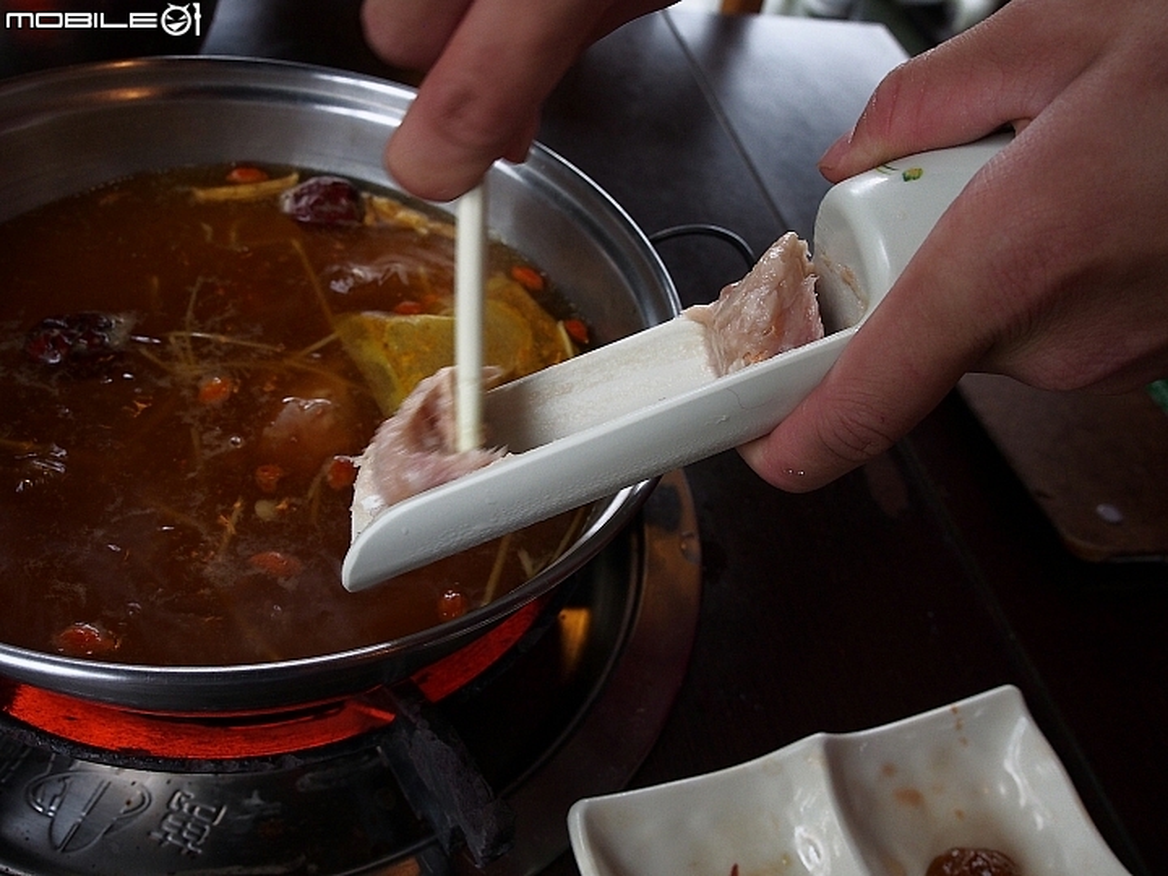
> Longest visible extent of the red date seen at x=77, y=338? Tell me briefly.
Maybe 33 mm.
> Say which is more distant from the camera: the white chopstick or the red date seen at x=77, y=338. Tell me briefly.
The red date, by depth.
> I'd like the distance from the camera to the white divided dish seen at x=860, y=803. Answer in a sentence.
That's 423 mm.
> What's the distance to the white ceramic spoon from the camera position? Tell me briefly.
Maybe 368 mm.
